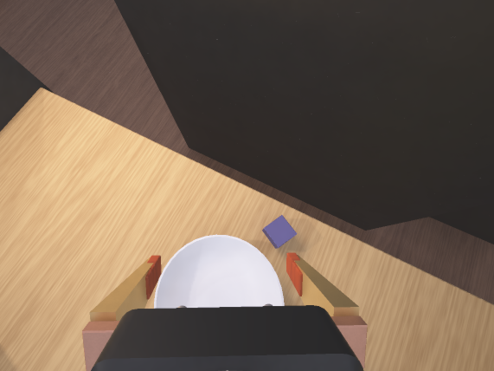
Operator: My fingers vs the bowl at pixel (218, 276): how far apart, left to right?
Robot: Laterally, the bowl lies away from the gripper tips by 0.7 centimetres to the left.
Operator: the move, not forward, that aims the claw at the spot at pixel (463, 349)?
Robot: The sideways and vertical offset from the gripper's axis to the spot at pixel (463, 349) is 34.2 centimetres to the right and 20.3 centimetres down.
Operator: Measure the sideways offset of the spot at pixel (131, 156) from the jaws.
Robot: The TCP must translate sideways to align with the spot at pixel (131, 156), by 18.6 centimetres to the left.
Operator: Along the approach direction, how far is the bowl past the fingertips?
Robot: Looking down the gripper's axis, the fingertips are behind the bowl by 20.4 centimetres.
